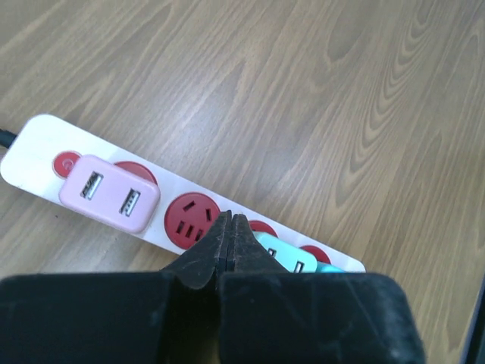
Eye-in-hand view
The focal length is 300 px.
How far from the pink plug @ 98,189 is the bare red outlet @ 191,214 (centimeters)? 6.6 cm.
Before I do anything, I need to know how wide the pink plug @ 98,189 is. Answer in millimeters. 25 mm.
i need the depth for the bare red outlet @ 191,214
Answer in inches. 7.4 in.
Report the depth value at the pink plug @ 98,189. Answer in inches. 5.2 in.
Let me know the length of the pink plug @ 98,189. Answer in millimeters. 40 mm.
